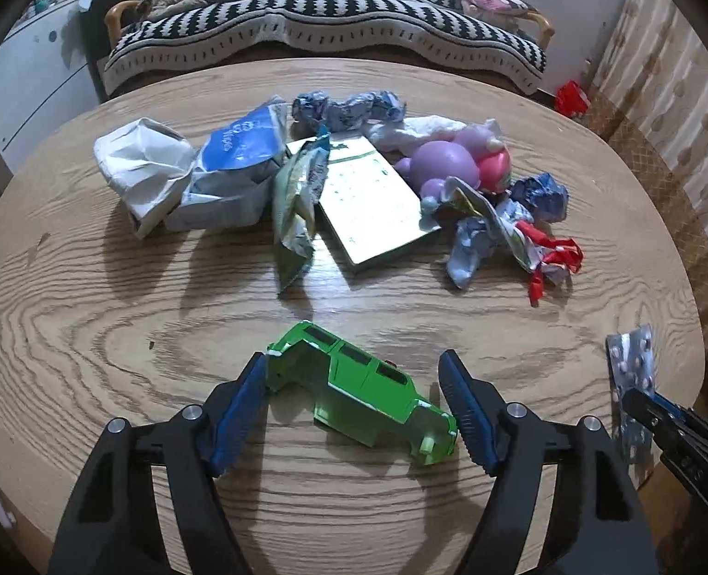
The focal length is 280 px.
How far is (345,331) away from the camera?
0.14 meters

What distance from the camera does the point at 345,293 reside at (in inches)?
5.64

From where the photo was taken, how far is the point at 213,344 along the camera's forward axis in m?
0.12

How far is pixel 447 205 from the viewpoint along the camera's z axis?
0.461 ft

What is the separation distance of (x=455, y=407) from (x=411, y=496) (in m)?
0.05

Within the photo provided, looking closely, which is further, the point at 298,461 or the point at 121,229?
the point at 121,229

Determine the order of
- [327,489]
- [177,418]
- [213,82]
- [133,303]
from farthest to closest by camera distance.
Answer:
[213,82] → [133,303] → [327,489] → [177,418]

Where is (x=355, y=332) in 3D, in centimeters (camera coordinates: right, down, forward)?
(0.1, 2.2, 13.5)

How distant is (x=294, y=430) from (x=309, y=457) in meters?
0.01

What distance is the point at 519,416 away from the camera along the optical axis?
0.07 meters

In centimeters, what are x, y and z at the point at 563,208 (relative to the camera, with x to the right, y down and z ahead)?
(15.3, -5.7, 16.0)

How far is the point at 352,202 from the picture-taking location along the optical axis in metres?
0.15

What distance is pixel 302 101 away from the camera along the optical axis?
0.17 meters

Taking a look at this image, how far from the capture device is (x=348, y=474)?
0.10 m

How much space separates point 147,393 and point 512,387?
190 millimetres

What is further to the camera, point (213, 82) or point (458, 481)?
point (213, 82)

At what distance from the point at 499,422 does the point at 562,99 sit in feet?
8.01

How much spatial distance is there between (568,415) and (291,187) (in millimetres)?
206

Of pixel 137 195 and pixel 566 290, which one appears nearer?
pixel 137 195

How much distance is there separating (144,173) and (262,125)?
68mm

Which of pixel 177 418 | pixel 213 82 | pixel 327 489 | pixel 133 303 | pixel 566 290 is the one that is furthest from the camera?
pixel 213 82

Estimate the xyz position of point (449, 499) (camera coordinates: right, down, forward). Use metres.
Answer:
(0.046, 0.102, 0.102)

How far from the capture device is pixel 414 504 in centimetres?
10.0
